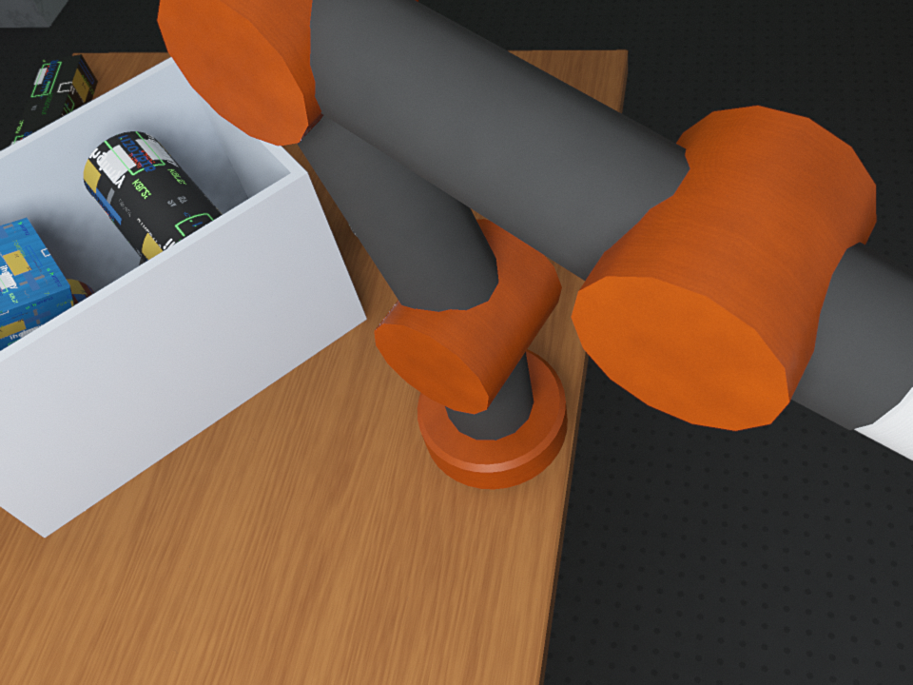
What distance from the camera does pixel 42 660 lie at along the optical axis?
60.2 centimetres

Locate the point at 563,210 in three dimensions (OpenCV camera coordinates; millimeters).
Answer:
(40, -49, 323)

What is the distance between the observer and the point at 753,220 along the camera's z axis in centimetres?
28.8

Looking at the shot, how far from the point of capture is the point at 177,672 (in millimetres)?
583

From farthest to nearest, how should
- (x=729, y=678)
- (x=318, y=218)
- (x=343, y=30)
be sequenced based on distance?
(x=729, y=678), (x=318, y=218), (x=343, y=30)

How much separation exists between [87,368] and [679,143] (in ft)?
1.395

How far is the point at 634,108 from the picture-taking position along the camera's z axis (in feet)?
5.732

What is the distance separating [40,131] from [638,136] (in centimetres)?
52.7

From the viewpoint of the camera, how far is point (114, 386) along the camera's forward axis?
0.607 metres

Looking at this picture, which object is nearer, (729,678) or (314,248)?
(314,248)

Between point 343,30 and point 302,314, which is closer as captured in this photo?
point 343,30

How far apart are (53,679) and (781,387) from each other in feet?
1.758

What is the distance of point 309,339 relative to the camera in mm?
702

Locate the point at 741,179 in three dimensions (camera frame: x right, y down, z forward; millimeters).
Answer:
(98, -56, 299)

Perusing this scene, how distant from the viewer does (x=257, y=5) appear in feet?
1.157

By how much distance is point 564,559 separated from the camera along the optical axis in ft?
4.058

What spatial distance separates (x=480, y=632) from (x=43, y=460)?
1.075 ft

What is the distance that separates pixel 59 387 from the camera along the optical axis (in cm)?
57.8

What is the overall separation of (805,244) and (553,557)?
0.350 m

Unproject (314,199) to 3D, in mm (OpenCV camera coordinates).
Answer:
(-101, -101, 612)

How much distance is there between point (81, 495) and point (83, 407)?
0.091 meters

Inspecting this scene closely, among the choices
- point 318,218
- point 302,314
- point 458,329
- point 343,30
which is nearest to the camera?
point 343,30
